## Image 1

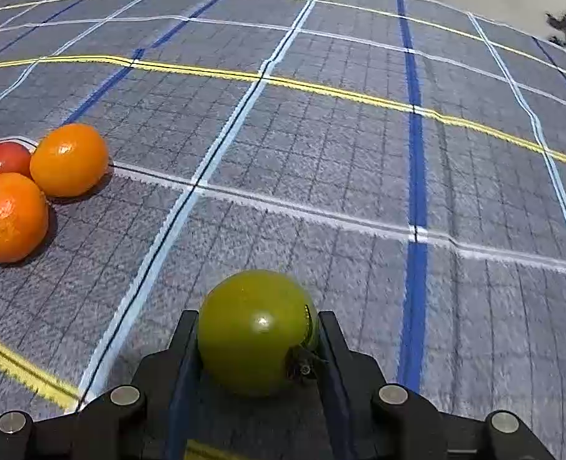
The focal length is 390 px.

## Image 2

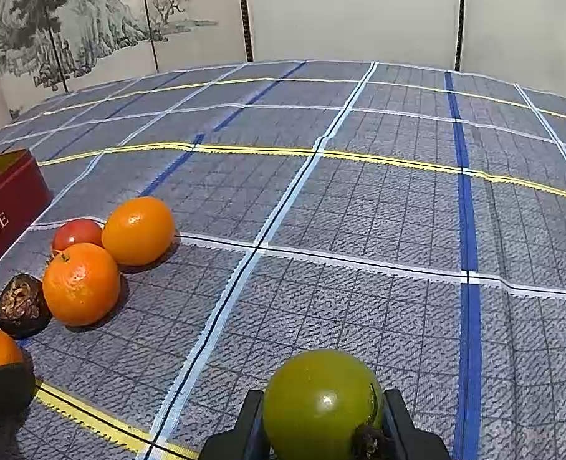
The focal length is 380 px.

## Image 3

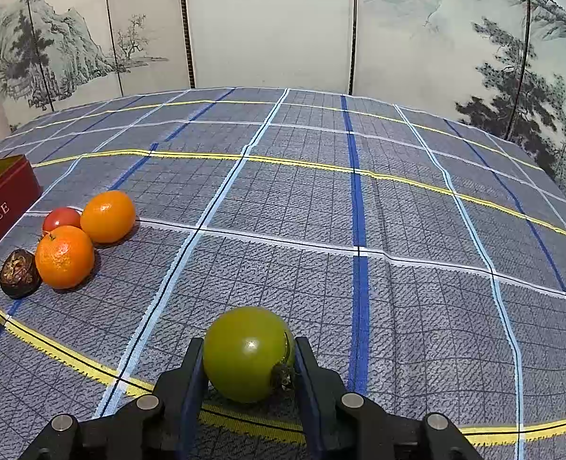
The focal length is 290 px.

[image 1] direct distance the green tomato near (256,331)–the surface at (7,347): 4.1 inches
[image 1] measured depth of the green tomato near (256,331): 3.6 inches
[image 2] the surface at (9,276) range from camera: 8.1 inches
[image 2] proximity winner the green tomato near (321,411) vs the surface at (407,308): the green tomato near (321,411)
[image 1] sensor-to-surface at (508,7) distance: 23.7 inches
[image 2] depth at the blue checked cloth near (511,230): 7.3 inches
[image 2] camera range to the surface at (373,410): 3.4 inches
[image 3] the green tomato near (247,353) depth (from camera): 3.4 inches
